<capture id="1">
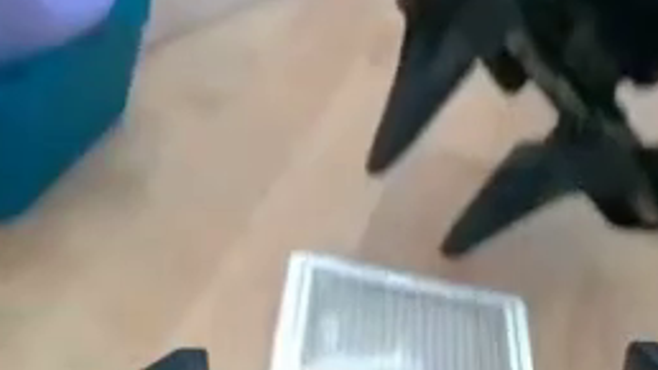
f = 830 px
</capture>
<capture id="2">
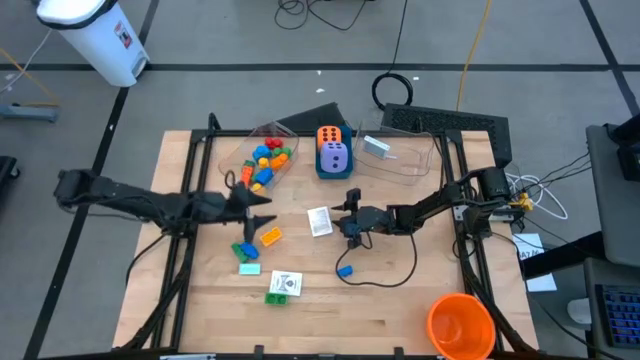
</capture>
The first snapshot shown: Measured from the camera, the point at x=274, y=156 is 15.1 inches away.
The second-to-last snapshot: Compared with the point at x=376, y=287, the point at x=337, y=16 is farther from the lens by 8.3 inches.
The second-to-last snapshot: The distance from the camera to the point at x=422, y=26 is 12.5 inches.
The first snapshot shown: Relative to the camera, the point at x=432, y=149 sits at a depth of 16.4 inches.
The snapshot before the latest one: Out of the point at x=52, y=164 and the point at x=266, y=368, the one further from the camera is the point at x=52, y=164.
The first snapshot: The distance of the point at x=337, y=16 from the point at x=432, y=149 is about 5.4 inches.
